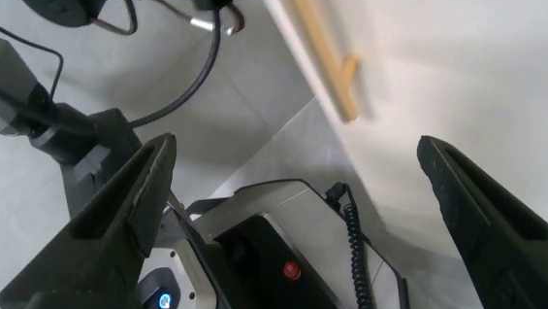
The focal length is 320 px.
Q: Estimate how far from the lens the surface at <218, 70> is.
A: about 77.8cm
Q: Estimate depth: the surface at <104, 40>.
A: about 62.1cm
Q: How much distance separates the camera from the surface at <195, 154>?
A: about 90.1cm
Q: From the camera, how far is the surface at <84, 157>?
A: about 56.6cm
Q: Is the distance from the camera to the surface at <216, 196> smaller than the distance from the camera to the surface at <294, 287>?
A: no
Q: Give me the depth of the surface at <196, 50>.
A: about 71.6cm
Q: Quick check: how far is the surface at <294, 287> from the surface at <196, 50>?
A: about 53.5cm
